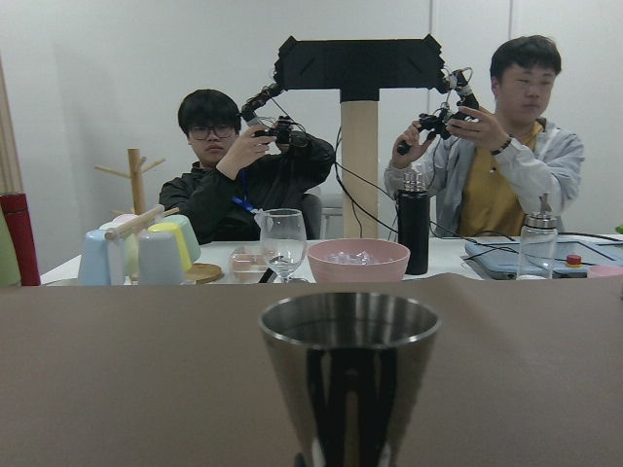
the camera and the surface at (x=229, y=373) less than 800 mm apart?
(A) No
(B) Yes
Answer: (B)
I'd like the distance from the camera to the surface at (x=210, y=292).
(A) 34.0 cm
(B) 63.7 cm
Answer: (B)
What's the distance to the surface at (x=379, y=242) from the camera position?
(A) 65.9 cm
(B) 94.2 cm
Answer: (B)
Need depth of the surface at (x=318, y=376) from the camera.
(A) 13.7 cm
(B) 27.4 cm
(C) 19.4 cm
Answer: (A)
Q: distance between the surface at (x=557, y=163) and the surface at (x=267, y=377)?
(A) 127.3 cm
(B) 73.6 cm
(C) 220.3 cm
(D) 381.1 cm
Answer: (A)
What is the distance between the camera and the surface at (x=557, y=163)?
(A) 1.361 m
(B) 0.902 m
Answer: (A)
